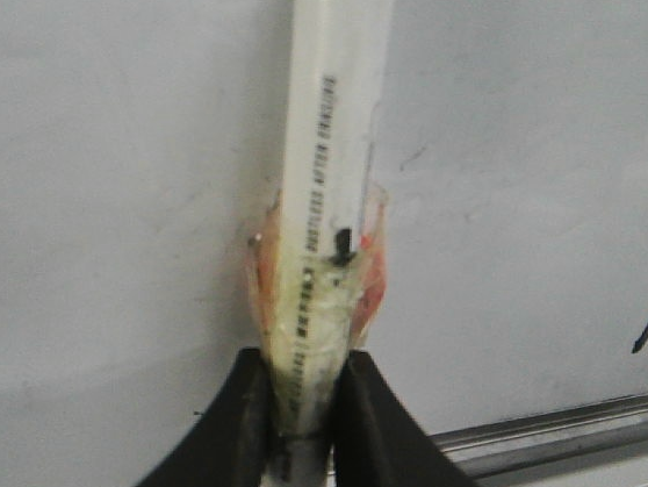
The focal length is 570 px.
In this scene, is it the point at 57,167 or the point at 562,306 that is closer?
the point at 57,167

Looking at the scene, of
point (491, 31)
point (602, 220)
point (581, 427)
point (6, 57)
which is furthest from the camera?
point (581, 427)

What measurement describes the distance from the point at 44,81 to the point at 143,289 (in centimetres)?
4.5

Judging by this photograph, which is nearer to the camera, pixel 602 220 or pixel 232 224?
pixel 232 224

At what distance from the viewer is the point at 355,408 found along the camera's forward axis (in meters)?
0.091

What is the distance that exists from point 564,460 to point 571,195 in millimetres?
120

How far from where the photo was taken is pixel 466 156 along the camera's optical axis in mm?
127

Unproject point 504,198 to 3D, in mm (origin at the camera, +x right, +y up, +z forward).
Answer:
(43, 11, 138)

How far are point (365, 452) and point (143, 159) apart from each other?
2.47 inches

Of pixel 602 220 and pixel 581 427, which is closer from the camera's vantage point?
pixel 602 220

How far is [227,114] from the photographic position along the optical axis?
0.103 metres

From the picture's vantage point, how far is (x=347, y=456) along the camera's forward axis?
95 millimetres

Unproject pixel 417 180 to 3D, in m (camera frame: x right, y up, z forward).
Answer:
(0.021, 0.014, 0.126)

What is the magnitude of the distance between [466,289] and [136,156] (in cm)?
9.1

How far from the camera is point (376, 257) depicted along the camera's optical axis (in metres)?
0.126

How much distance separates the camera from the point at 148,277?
11.7 cm

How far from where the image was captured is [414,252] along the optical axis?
138 millimetres

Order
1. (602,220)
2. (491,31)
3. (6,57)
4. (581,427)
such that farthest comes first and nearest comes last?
(581,427) → (602,220) → (491,31) → (6,57)

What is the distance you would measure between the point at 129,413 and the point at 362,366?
63 millimetres

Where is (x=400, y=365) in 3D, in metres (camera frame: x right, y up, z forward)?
(0.021, -0.034, 0.159)

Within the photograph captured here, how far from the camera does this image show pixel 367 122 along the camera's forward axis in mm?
95

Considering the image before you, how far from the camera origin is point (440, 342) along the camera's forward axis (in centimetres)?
16.0
